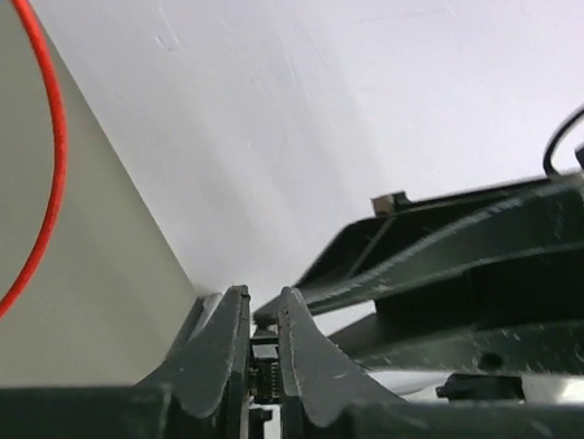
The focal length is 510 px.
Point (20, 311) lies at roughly 18.6 inches from the camera.
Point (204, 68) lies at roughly 27.6 inches from the camera.
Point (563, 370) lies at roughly 7.2 inches from the camera.
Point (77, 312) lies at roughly 21.5 inches from the camera.
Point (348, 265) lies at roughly 8.4 inches from the camera.
